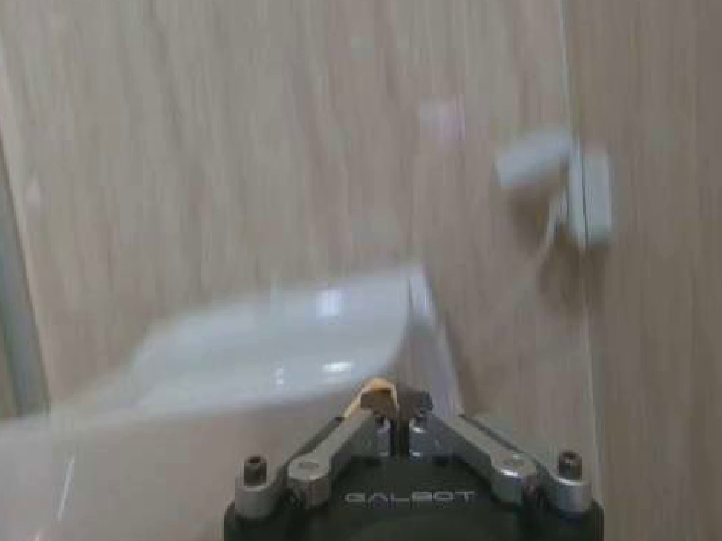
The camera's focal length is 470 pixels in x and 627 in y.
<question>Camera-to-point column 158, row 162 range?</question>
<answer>80.1 cm</answer>
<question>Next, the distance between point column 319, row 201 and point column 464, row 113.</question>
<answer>25.6 cm</answer>
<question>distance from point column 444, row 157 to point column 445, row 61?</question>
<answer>11.3 cm</answer>
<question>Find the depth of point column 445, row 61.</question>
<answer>72.5 cm</answer>
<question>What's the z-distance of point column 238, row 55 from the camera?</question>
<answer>76.8 cm</answer>
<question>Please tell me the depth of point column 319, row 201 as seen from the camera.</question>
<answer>77.4 cm</answer>
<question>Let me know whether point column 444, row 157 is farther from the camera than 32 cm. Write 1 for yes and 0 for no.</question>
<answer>1</answer>
